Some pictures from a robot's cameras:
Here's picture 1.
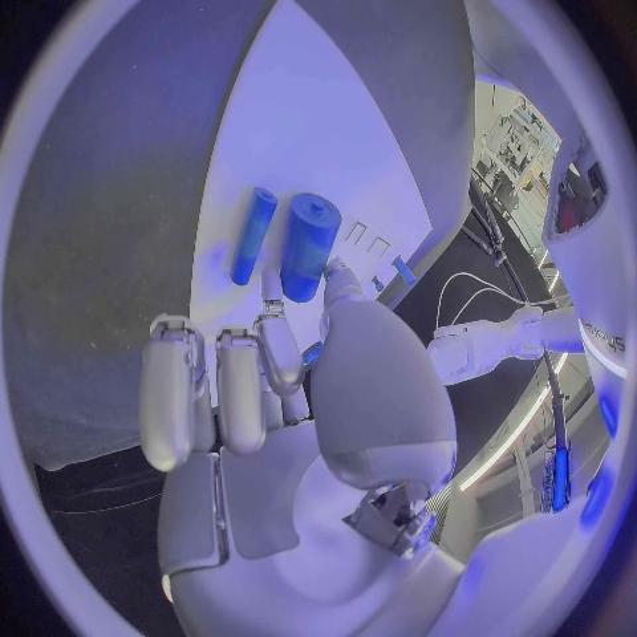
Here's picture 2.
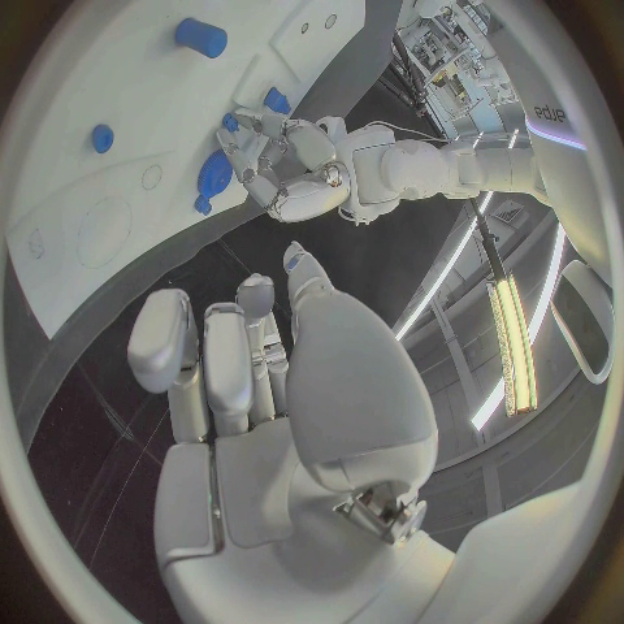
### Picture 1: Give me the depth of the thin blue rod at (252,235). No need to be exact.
0.09m.

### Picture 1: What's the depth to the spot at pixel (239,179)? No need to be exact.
0.08m.

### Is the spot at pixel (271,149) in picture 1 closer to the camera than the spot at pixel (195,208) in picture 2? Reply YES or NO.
YES.

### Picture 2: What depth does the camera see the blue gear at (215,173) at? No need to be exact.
0.18m.

